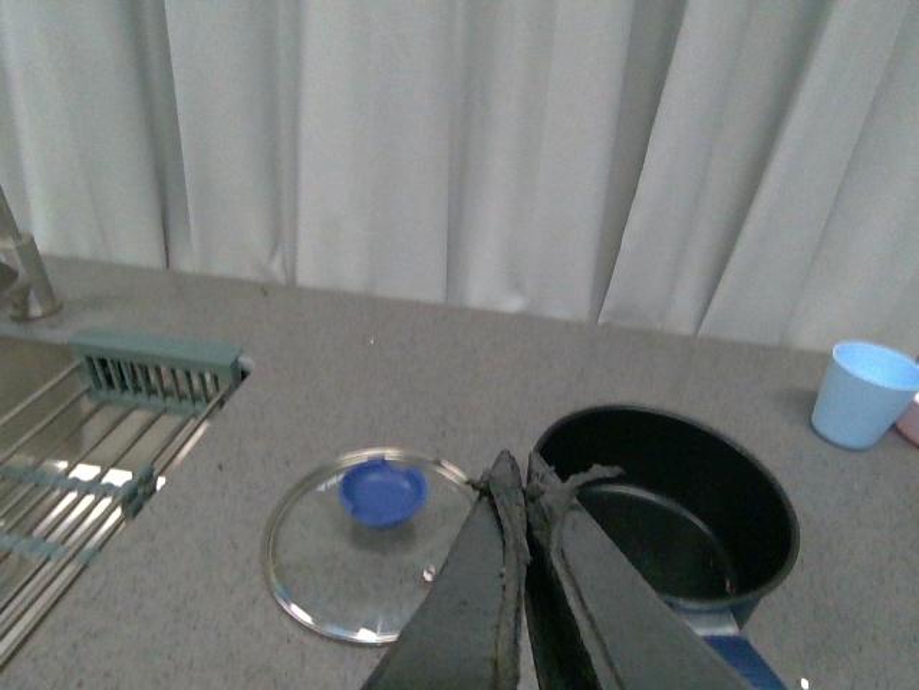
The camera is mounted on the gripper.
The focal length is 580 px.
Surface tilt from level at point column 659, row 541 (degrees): 2 degrees
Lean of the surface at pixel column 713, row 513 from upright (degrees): 6 degrees
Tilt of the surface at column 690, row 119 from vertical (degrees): 1 degree
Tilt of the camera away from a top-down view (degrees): 58 degrees
